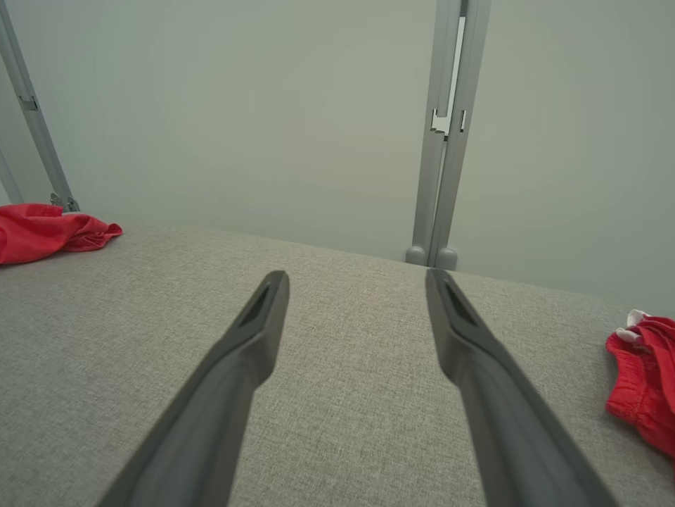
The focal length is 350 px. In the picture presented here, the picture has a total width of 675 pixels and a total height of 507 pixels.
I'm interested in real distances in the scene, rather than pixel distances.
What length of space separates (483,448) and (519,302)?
29.3cm

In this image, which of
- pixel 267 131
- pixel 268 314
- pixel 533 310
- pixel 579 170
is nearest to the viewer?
pixel 268 314

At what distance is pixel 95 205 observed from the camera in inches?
34.14

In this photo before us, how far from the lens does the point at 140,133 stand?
0.720m

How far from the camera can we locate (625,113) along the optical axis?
18.27 inches

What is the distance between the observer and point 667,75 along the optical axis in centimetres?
42.7

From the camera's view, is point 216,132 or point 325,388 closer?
point 325,388

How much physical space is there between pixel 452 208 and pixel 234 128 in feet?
1.417

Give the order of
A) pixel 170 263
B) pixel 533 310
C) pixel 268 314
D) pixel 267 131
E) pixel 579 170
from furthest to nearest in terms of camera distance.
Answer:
pixel 267 131 → pixel 579 170 → pixel 170 263 → pixel 533 310 → pixel 268 314

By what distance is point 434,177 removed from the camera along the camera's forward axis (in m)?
0.595

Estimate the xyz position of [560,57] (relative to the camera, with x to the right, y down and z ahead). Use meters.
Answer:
(0.309, -0.271, 0.460)

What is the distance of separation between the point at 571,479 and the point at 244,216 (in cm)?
74.2

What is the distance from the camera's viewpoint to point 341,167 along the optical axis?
0.629 metres

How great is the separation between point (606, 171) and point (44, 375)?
701 mm

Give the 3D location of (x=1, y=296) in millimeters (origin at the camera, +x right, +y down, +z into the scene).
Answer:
(-315, 41, 316)

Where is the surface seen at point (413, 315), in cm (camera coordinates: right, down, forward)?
(6.5, 5.3, 29.8)

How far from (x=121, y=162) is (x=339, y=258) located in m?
0.655

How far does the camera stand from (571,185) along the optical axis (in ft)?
1.743

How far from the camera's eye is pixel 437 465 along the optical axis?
18.6 cm

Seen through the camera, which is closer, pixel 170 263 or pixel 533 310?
pixel 533 310

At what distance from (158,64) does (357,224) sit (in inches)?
18.77

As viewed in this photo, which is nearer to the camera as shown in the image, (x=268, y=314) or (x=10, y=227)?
(x=268, y=314)

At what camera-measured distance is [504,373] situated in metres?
0.072
